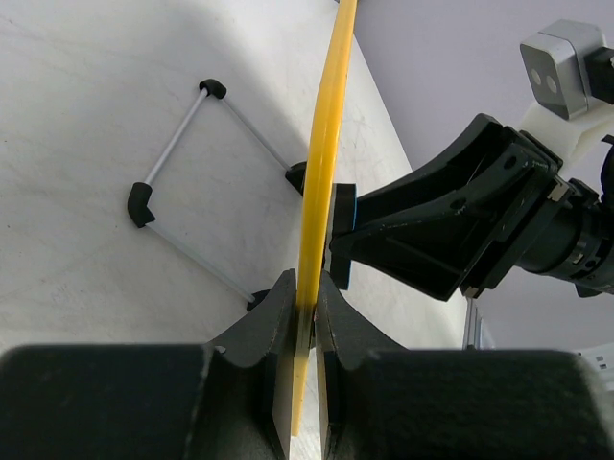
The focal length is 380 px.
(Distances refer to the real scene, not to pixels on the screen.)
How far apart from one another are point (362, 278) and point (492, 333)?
64.3 centimetres

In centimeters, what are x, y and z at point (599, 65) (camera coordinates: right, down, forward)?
(13.6, -8.0, 17.5)

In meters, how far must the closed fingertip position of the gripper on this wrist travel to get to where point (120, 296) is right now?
0.11

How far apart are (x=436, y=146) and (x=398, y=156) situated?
12.9cm

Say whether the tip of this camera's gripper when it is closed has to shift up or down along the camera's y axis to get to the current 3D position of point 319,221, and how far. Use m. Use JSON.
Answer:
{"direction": "up", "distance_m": 0.020}

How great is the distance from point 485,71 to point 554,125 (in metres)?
0.66

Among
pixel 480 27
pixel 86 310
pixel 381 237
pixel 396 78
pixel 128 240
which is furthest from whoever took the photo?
pixel 396 78

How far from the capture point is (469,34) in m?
0.75

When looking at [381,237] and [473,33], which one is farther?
[473,33]

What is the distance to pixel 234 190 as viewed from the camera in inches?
11.73

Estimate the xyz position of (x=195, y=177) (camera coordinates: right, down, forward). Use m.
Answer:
(-0.081, -0.041, 0.266)

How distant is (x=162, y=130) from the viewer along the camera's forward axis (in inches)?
10.07

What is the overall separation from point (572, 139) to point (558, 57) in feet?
0.14

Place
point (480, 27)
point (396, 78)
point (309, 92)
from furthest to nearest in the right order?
point (396, 78) → point (480, 27) → point (309, 92)

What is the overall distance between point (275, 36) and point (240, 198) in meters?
0.26

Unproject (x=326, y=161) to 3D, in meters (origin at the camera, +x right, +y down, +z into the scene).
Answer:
(0.004, -0.016, 0.079)

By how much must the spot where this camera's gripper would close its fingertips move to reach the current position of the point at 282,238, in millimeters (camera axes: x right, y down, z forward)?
(-22, -15, 182)

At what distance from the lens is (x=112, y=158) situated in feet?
0.71

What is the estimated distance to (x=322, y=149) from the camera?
7.9cm

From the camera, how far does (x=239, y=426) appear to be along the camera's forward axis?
0.159 ft

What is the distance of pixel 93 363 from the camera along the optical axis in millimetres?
32

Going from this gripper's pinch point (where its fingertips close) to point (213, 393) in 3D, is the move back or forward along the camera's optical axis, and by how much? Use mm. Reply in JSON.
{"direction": "back", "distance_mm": 114}

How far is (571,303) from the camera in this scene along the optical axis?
819 millimetres

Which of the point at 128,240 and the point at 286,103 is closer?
the point at 128,240

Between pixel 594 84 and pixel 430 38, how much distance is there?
70.3 centimetres

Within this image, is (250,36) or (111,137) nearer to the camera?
(111,137)

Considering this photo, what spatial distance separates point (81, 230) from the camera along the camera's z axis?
0.19m
